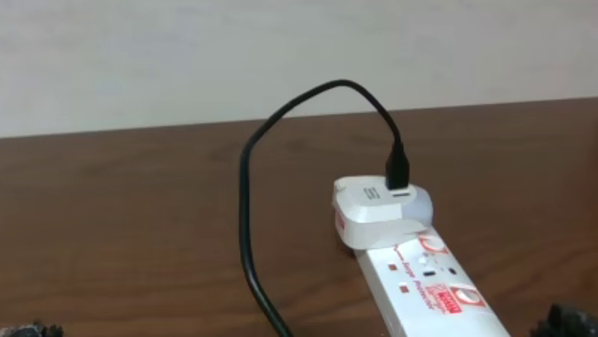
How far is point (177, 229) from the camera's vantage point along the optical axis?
402mm

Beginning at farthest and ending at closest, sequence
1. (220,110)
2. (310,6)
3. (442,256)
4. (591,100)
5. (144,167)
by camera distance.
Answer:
(591,100) > (220,110) > (310,6) > (144,167) > (442,256)

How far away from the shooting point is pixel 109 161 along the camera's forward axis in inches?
19.82

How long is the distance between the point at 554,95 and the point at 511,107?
92mm

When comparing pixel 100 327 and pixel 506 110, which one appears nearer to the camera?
pixel 100 327

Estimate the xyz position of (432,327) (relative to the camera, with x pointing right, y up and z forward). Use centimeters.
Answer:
(7.8, -9.3, 28.0)

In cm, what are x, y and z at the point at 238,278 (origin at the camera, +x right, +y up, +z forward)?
(-4.5, -8.1, 35.0)

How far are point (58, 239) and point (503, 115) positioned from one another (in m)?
0.526

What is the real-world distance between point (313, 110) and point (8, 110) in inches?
14.45

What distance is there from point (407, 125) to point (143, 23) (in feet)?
1.075

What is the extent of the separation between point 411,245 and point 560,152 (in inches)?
11.17

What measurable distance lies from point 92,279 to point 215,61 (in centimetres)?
30.8

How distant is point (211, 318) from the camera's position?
1.037 feet

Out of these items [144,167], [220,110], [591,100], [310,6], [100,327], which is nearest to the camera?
[100,327]

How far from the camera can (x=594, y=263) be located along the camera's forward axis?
36.8 centimetres

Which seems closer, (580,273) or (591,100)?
(580,273)

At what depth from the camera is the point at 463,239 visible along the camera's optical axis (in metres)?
0.393

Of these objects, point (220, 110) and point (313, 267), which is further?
point (220, 110)

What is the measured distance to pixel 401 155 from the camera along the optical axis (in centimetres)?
34.5

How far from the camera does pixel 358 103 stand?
63.4 centimetres

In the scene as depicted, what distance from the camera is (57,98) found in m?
0.555

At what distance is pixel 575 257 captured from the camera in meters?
0.375

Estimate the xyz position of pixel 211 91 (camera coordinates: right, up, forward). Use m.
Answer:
(-0.106, 0.093, 0.583)
